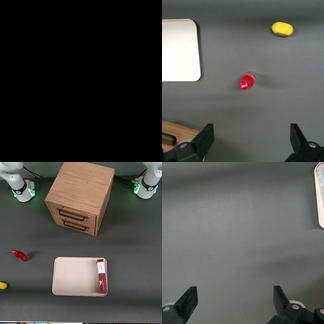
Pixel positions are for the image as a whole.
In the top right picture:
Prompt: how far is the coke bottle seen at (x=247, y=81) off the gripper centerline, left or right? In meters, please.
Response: Left: 0.027 meters

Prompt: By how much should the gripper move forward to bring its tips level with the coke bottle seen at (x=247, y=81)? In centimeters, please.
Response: ~27.2 centimeters

